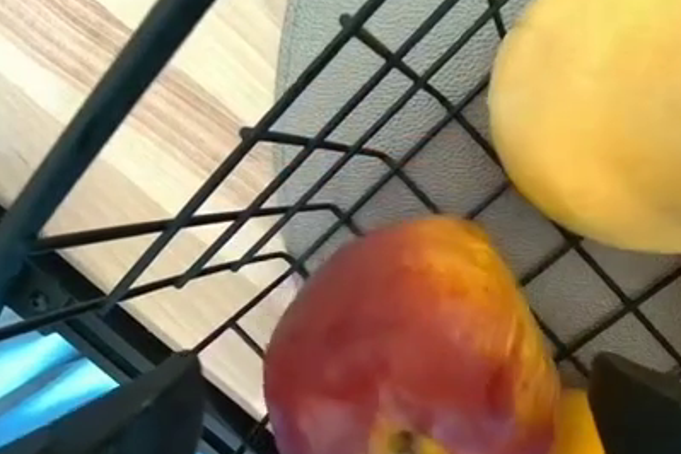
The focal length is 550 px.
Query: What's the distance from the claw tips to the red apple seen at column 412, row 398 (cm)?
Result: Approximately 0.5cm.
